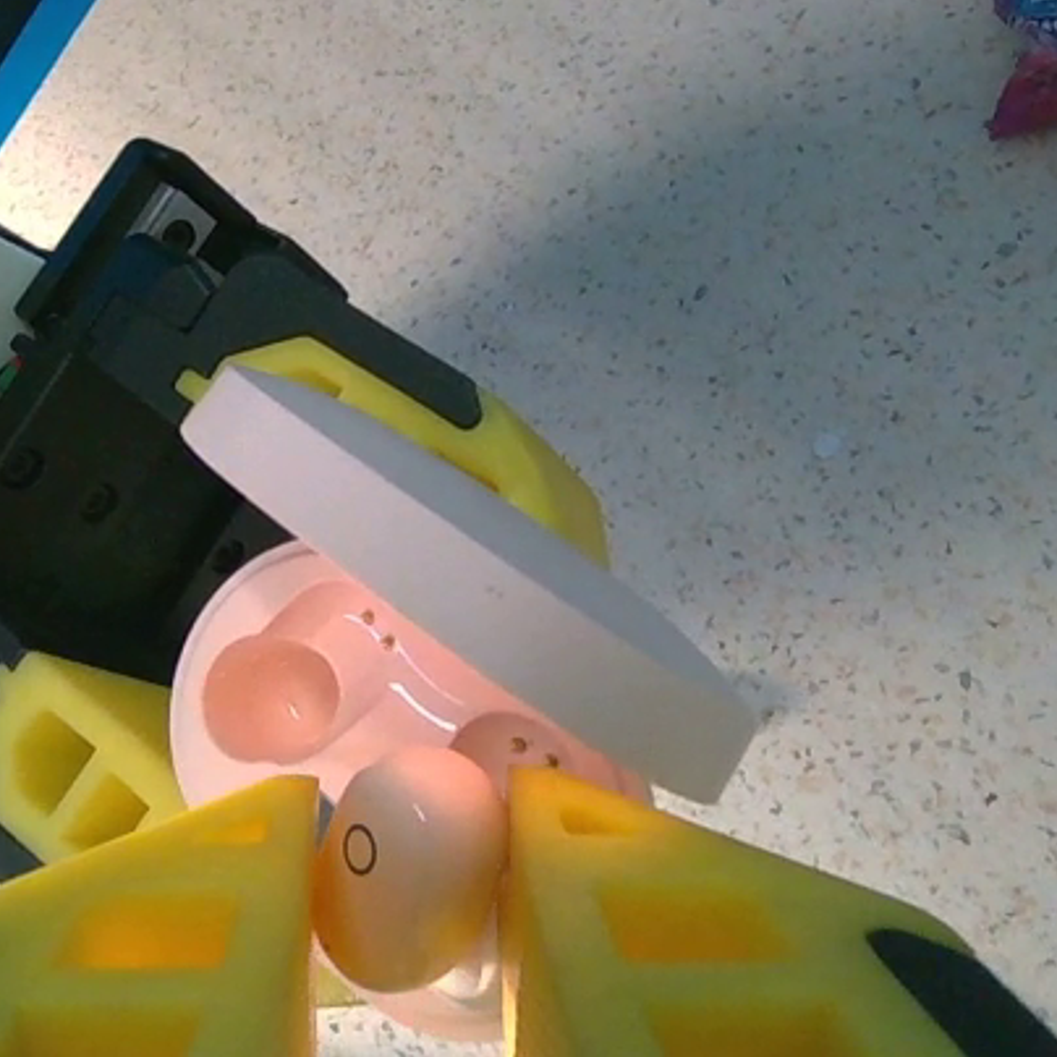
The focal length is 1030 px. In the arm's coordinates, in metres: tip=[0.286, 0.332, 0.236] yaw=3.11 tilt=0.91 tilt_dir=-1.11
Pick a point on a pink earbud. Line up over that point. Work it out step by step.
Pink earbud: pixel (398, 851)
Where the gripper would land: (411, 825)
Gap right in the picture ~ 0.004 m
Gap up in the picture ~ -0.002 m
Picture right, in the arm's axes = (cos(yaw), sin(yaw)) = (cos(3.11), sin(3.11)) = (-1.000, 0.032)
Picture up, in the arm's axes = (-sin(yaw), cos(yaw)) = (-0.032, -1.000)
Move = gap right * picture right + gap up * picture up = 0.004 * (-1.000, 0.032) + (-0.002) * (-0.032, -1.000) = (-0.004, 0.002) m
Goal = tip + move = (0.286, 0.332) + (-0.004, 0.002) = (0.282, 0.334) m
Length of the move = sqrt((-0.004)**2 + 0.002**2) = 0.004 m
Lined up already (within 0.02 m)? 0.004 < 0.02, so yes
